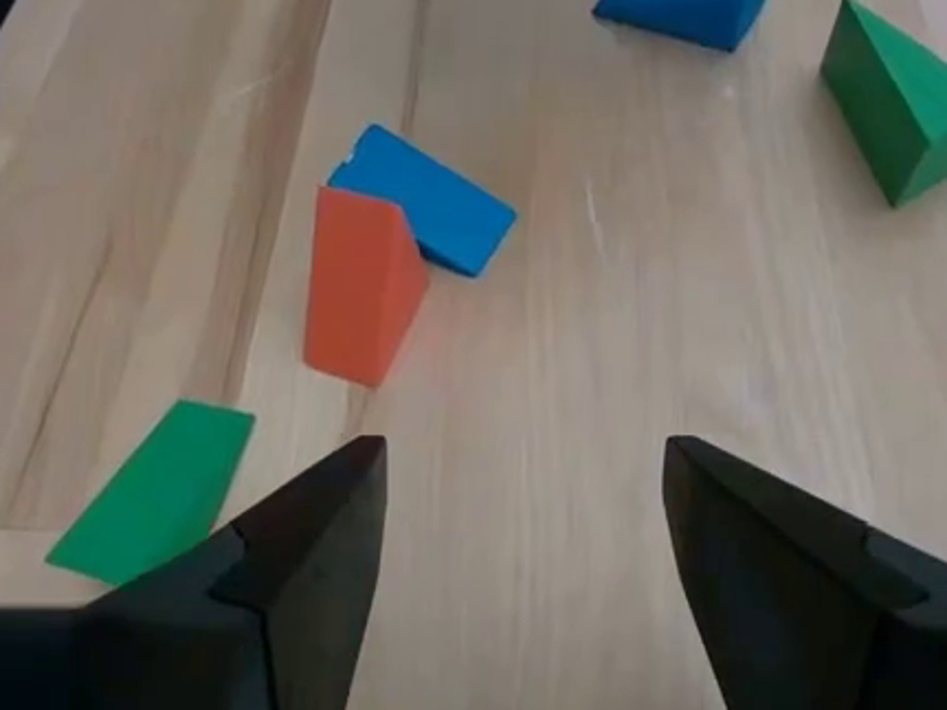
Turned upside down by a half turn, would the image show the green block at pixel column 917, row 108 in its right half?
No.
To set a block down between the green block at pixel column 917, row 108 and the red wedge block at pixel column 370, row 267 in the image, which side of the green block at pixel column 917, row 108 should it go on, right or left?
Left.
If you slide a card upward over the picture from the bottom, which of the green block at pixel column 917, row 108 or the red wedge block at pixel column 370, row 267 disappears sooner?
The red wedge block.
